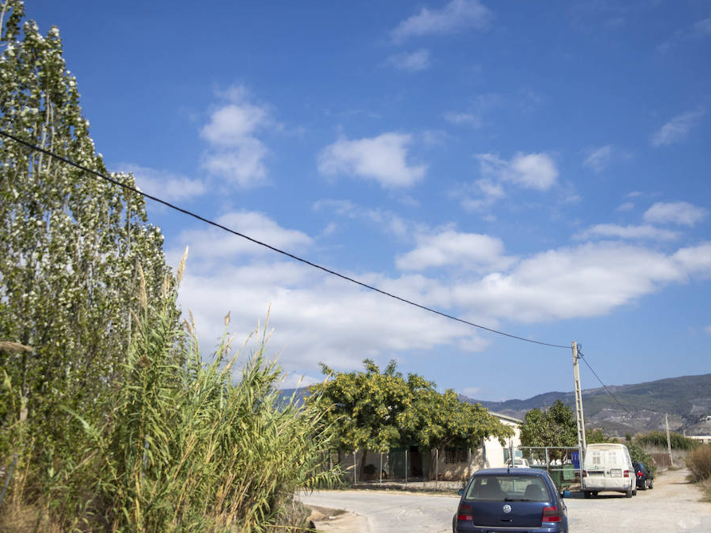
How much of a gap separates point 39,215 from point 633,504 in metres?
19.7

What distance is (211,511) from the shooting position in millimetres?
9497

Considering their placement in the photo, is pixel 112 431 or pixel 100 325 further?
pixel 100 325

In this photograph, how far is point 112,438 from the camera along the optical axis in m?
8.63

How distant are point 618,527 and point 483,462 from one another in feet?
86.0

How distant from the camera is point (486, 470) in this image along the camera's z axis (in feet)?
37.0

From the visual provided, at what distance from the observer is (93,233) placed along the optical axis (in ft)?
37.8

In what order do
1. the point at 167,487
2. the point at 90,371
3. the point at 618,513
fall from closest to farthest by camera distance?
the point at 167,487 → the point at 90,371 → the point at 618,513

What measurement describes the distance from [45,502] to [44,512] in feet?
0.48

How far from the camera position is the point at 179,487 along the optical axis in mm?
8580

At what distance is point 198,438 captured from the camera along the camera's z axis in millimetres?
9149

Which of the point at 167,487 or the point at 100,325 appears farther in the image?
the point at 100,325

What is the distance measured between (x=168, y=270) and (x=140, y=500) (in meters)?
5.21

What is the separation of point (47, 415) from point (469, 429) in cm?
2906

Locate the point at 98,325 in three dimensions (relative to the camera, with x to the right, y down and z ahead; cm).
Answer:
(-382, 90, 1065)

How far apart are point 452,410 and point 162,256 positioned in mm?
24890

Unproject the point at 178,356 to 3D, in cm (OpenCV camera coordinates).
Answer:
(-243, 125, 974)

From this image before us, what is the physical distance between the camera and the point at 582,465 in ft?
87.3

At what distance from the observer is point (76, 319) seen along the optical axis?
10324 millimetres

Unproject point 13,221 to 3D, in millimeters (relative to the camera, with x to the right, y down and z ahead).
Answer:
(-4404, -571, 9340)

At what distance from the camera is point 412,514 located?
64.2 ft

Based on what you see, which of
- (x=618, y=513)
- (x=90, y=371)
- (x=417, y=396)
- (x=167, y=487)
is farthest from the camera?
(x=417, y=396)

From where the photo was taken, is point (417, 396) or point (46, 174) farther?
point (417, 396)
